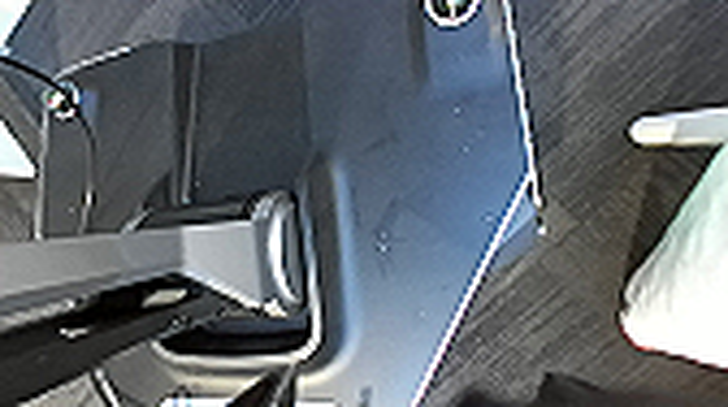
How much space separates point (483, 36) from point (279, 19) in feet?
0.785

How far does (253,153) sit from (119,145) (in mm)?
212

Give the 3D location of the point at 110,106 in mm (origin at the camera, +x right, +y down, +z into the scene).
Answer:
(-340, -141, 526)

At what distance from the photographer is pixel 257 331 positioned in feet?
1.394

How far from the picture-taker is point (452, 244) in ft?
1.168

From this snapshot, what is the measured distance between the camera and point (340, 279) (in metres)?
0.387

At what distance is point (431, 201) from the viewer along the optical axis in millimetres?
371

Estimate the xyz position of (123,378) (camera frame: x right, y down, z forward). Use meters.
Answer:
(-0.281, 0.210, 0.459)

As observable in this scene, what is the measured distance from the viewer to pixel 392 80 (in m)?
0.396

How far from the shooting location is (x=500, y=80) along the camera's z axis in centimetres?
36.6

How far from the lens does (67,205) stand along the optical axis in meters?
0.531

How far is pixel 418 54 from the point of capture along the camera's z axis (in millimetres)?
391

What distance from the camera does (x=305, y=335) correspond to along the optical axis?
0.399 metres

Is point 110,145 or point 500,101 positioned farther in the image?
point 110,145

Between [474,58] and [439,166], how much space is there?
4.46 inches

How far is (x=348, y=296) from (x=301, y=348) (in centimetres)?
7.5

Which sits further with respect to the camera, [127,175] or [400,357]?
[127,175]

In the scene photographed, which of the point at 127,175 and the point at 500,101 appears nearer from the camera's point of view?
the point at 500,101

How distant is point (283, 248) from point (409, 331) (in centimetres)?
14.5

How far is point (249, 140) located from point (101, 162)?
9.14 inches

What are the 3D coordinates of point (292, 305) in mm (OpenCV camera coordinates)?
(-60, 97, 374)
